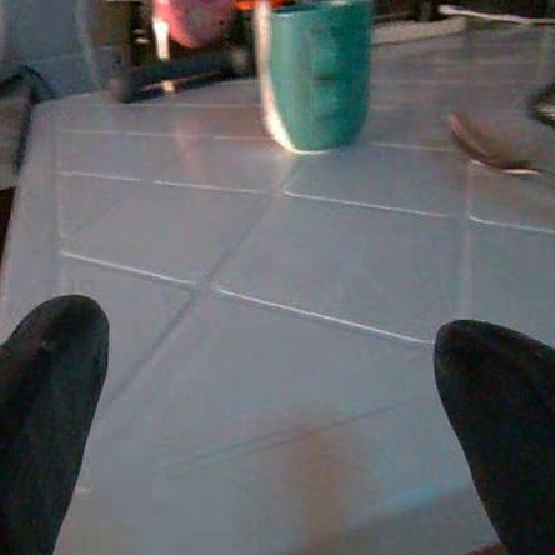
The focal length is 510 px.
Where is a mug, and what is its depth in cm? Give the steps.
Location: (315, 76)
Edge pixels: (258, 76), (369, 76)
Size in pixels = 369 - 258 = 111 px
Real size ~ 7.9 cm
Distance = focal length * real size / size in pixels = 510 * 7.9 / 111 = 36.3 cm
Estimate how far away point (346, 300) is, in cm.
21.7
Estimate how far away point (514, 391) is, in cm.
7.6
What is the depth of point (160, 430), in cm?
16.8
